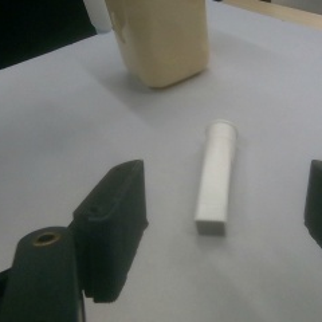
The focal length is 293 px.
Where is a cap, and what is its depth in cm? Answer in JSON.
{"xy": [216, 176], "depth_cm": 19.1}
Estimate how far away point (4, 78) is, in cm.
37.5
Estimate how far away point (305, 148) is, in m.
0.232
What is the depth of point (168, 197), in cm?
21.1
